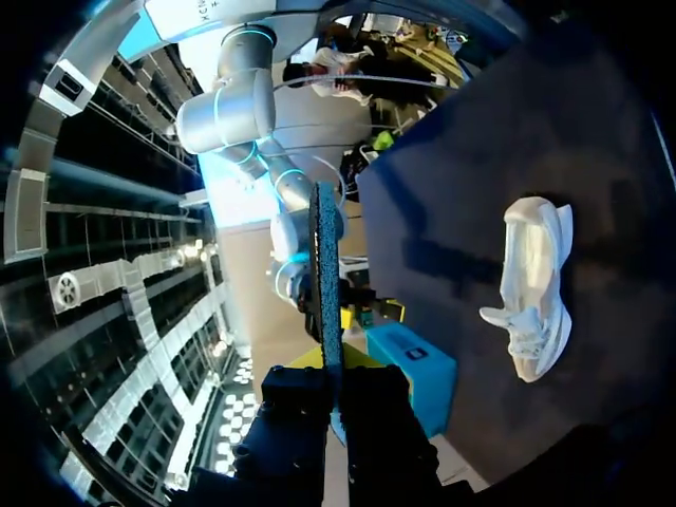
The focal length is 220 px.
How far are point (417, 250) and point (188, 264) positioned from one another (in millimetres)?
7000

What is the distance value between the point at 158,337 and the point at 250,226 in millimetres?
3820

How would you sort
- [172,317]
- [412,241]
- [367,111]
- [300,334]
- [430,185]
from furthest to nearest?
[172,317]
[300,334]
[367,111]
[412,241]
[430,185]

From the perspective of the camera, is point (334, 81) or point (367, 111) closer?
point (334, 81)

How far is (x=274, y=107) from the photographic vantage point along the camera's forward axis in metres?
0.330

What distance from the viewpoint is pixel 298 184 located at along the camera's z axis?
0.553 metres

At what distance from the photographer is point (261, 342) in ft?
8.813

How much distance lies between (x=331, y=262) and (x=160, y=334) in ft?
18.712

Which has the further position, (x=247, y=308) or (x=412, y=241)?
(x=247, y=308)

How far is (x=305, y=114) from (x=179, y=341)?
18.236ft

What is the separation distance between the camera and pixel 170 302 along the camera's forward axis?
15.038 ft

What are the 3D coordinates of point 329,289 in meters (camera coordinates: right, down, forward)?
(-0.003, 0.011, 0.081)

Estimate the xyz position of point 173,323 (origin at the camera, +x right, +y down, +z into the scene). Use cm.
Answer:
(-416.6, 166.6, 444.0)

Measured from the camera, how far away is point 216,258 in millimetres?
6301

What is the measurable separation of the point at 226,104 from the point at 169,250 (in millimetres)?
6080

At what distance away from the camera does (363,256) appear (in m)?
2.462

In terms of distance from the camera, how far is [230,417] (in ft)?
14.660

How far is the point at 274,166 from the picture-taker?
600 millimetres

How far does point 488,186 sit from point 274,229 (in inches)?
17.67

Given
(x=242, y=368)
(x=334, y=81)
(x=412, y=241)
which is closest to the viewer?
(x=412, y=241)

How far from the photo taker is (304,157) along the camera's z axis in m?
2.080

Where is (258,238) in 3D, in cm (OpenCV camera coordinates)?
(-84.2, -22.1, 230.2)

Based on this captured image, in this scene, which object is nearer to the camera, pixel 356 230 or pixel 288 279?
pixel 288 279
